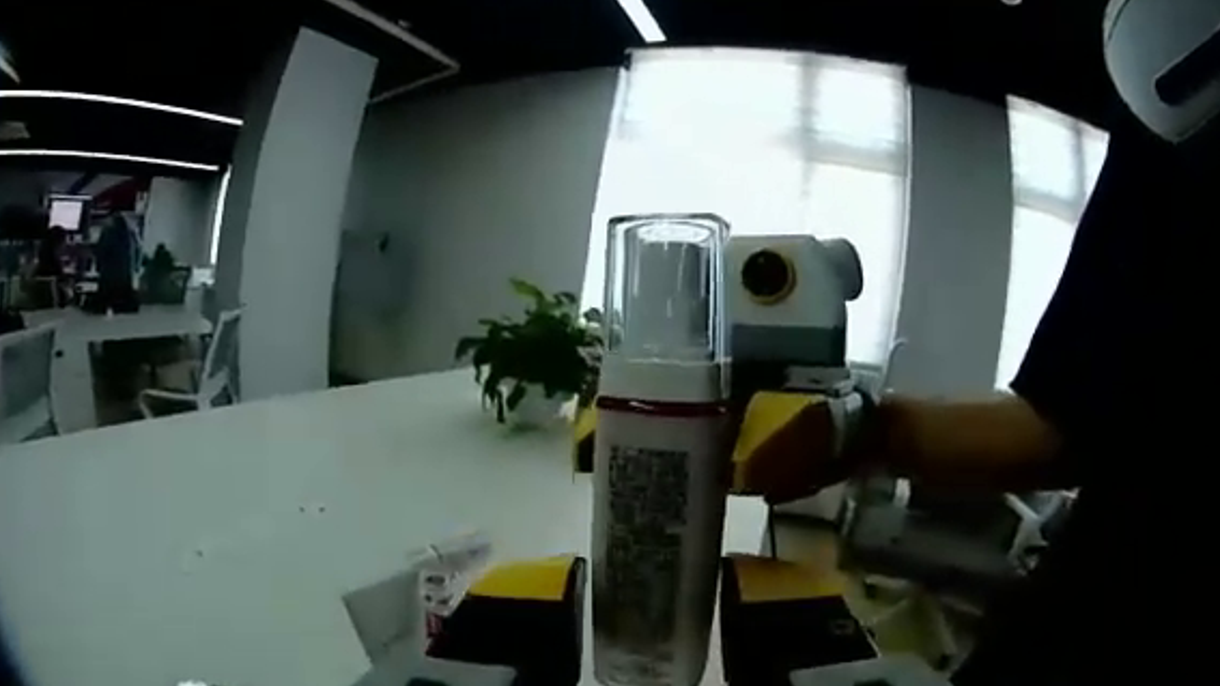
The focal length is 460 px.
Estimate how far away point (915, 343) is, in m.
2.091
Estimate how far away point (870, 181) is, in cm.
214.2
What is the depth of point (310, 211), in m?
2.227
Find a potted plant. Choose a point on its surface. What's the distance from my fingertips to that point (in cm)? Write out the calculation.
Where the fingertips would meet: pixel (643, 526), depth ≈ 12.4 cm
Potted plant: pixel (536, 360), depth ≈ 102.6 cm
Ahead = object depth - fingertip depth = 102.6 - 12.4 = 90.2 cm
Right of the fingertips ≈ -26.3 cm
Down from the fingertips ≈ -2.9 cm
Straight-line distance = √(ahead² + right² + down²) = √(90.2² + (-26.3)² + (-2.9)²) = 94.0 cm
